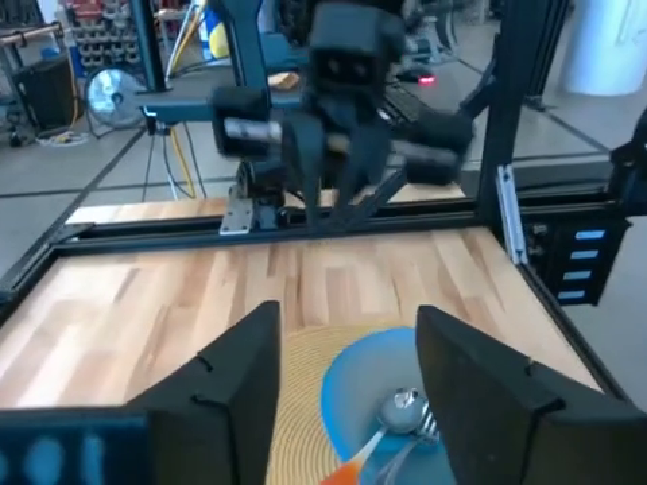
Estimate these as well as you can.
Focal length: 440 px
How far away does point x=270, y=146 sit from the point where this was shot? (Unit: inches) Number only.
13.2

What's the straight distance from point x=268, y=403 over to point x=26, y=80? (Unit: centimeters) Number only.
447.7

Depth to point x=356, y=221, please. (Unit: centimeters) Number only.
72.0

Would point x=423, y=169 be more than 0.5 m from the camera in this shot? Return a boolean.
False

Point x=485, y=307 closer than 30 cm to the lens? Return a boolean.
False

